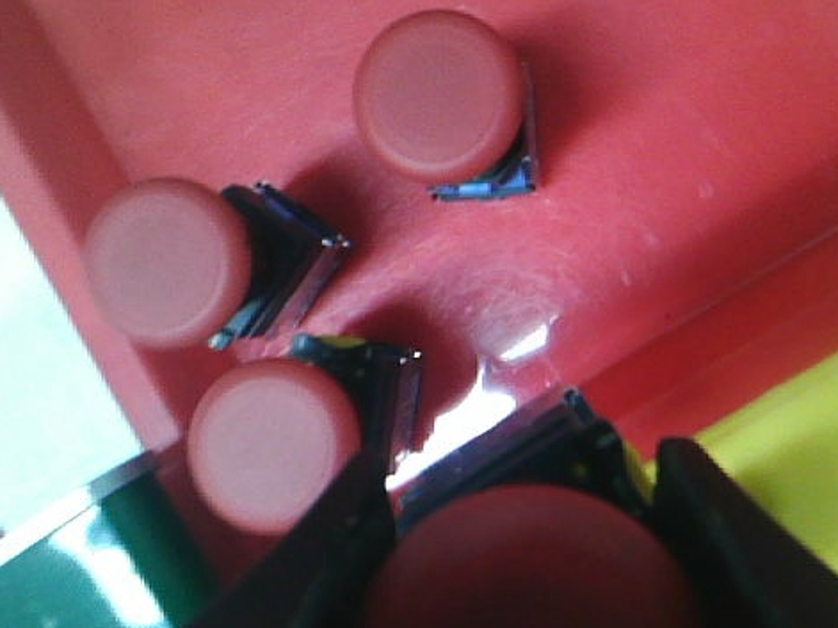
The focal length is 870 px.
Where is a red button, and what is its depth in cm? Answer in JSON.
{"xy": [440, 82], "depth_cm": 19.2}
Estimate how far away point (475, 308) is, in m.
0.27
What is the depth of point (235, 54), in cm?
27.4
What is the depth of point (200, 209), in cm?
19.7
